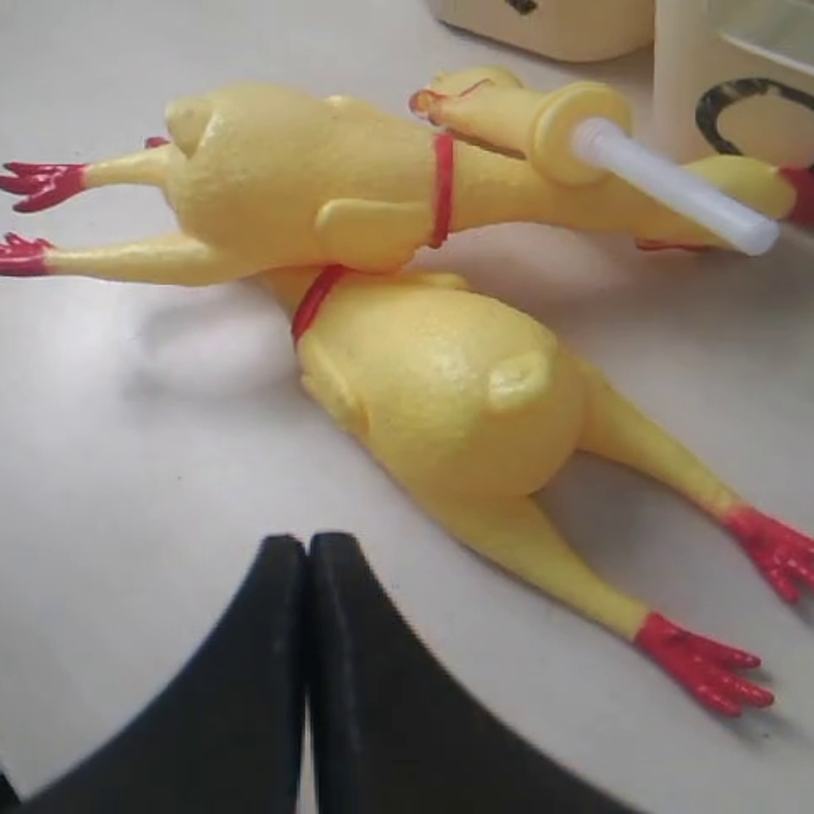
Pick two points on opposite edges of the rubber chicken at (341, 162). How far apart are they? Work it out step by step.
True span ≈ 7.3 cm
Edges: (337, 98), (348, 267)
Span in the image = √((348 - 337)² + (267 - 98)²) = 169 px
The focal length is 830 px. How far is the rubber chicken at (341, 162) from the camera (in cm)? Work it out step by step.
Depth = focal length · true span / span in the image = 830 · 7.3 / 169 = 35.9 cm
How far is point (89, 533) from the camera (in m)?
0.400
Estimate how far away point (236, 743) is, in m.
0.068
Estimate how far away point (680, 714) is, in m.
0.298
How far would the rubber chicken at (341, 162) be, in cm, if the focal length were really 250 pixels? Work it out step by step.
Depth = focal length · true span / span in the image = 250 · 7.3 / 169 = 10.8 cm
